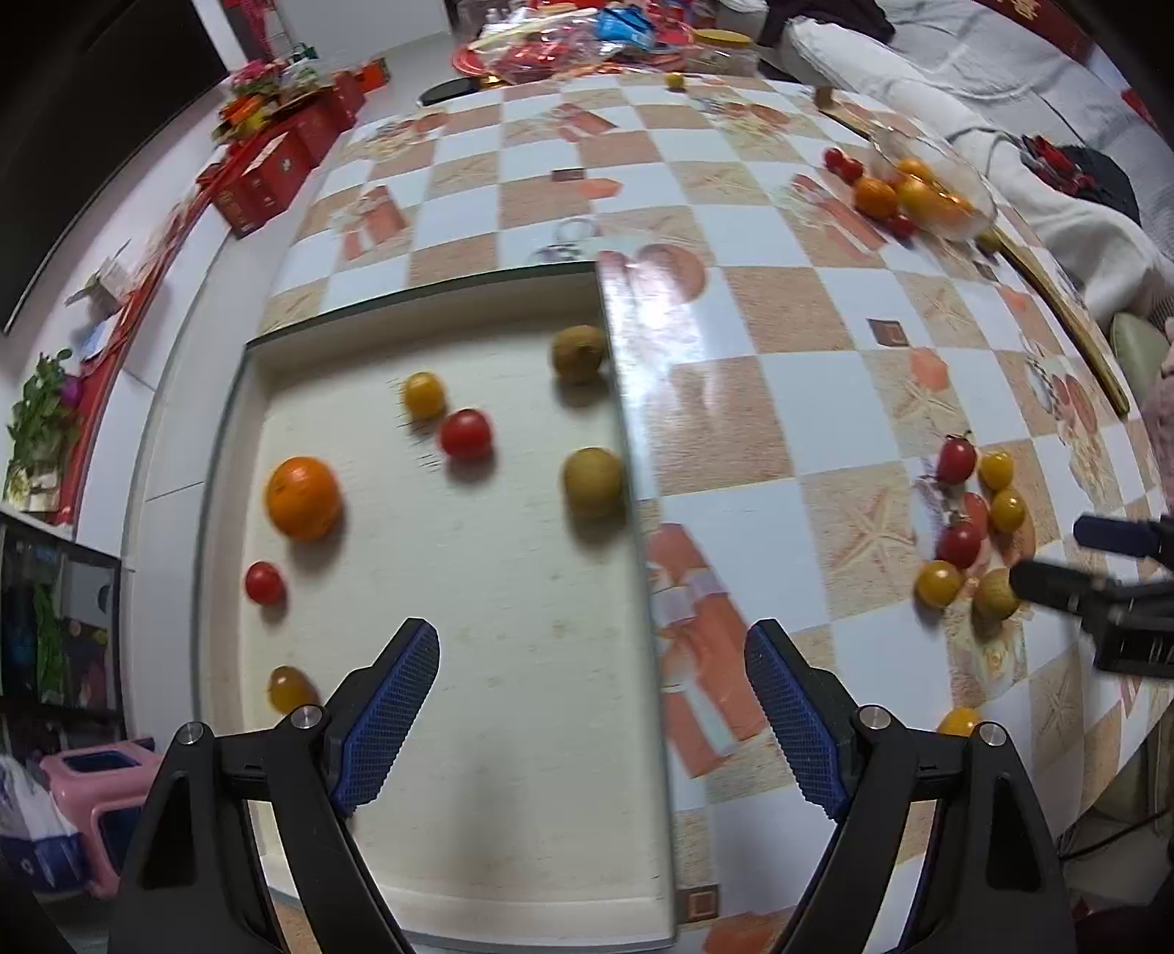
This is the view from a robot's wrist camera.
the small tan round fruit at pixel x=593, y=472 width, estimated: 2.3 centimetres
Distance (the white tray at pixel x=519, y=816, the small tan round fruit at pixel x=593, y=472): 14.1 centimetres
